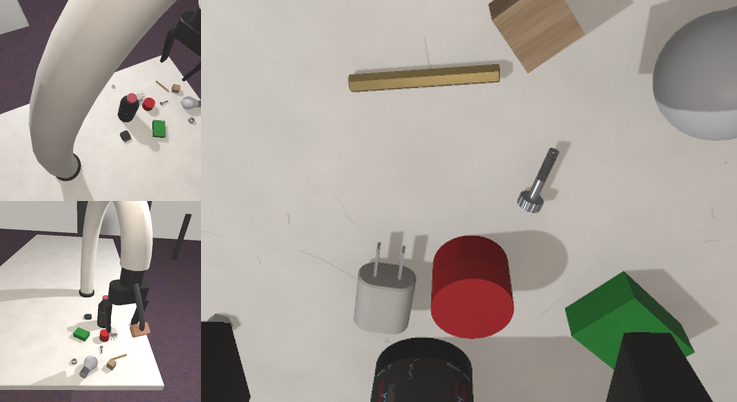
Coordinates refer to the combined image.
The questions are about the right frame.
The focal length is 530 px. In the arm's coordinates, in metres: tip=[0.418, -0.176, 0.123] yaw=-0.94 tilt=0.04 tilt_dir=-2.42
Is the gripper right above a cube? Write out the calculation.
Cube: pixel (536, 27)
Where the gripper would land: (440, 108)
Offset right in the image: about 0.036 m
Offset up in the image: about 0.042 m
Image right, in the arm's axes = (cos(yaw), sin(yaw)) = (cos(-0.94), sin(-0.94)) = (0.590, -0.808)
Image up, in the arm's axes = (-sin(yaw), cos(yaw)) = (0.808, 0.590)
Move = offset right * image right + offset up * image up = 0.036 * (0.590, -0.808) + 0.042 * (0.808, 0.590) = (0.055, -0.004) m
New position = tip + move = (0.418, -0.176) + (0.055, -0.004) = (0.473, -0.180) m
Distance to move = sqrt(0.055^2 + (-0.004)^2) = 0.055 m
Lined up (within 0.02 m)? 0.055 >= 0.02, so no
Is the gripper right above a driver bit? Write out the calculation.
Driver bit: pixel (425, 78)
Where the gripper would land: (440, 108)
Offset right in the image: about -0.006 m
Offset up in the image: about 0.016 m
Image right, in the arm's axes = (cos(yaw), sin(yaw)) = (cos(-0.94), sin(-0.94)) = (0.590, -0.808)
Image up, in the arm's axes = (-sin(yaw), cos(yaw)) = (0.808, 0.590)
Move = offset right * image right + offset up * image up = -0.006 * (0.590, -0.808) + 0.016 * (0.808, 0.590) = (0.009, 0.014) m
New position = tip + move = (0.418, -0.176) + (0.009, 0.014) = (0.427, -0.162) m
Distance to move = sqrt(0.009^2 + 0.014^2) = 0.017 m
Lined up (within 0.02 m)? 0.017 < 0.02, so yes
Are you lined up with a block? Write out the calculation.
Block: pixel (619, 316)
Where the gripper would land: (440, 108)
Offset right in the image: about 0.095 m
Offset up in the image: about -0.107 m
Image right, in the arm's axes = (cos(yaw), sin(yaw)) = (cos(-0.94), sin(-0.94)) = (0.590, -0.808)
Image up, in the arm's axes = (-sin(yaw), cos(yaw)) = (0.808, 0.590)
Move = offset right * image right + offset up * image up = 0.095 * (0.590, -0.808) + (-0.107) * (0.808, 0.590) = (-0.030, -0.140) m
New position = tip + move = (0.418, -0.176) + (-0.030, -0.140) = (0.388, -0.316) m
Distance to move = sqrt((-0.030)^2 + (-0.140)^2) = 0.143 m
Lined up (within 0.02 m)? 0.143 >= 0.02, so no
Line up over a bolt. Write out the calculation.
Bolt: pixel (532, 195)
Where the gripper would land: (440, 108)
Offset right in the image: about 0.044 m
Offset up in the image: about -0.041 m
Image right, in the arm's axes = (cos(yaw), sin(yaw)) = (cos(-0.94), sin(-0.94)) = (0.590, -0.808)
Image up, in the arm's axes = (-sin(yaw), cos(yaw)) = (0.808, 0.590)
Move = offset right * image right + offset up * image up = 0.044 * (0.590, -0.808) + (-0.041) * (0.808, 0.590) = (-0.007, -0.060) m
New position = tip + move = (0.418, -0.176) + (-0.007, -0.060) = (0.411, -0.236) m
Distance to move = sqrt((-0.007)^2 + (-0.060)^2) = 0.060 m
Lined up already (within 0.02 m)? 0.060 >= 0.02, so no
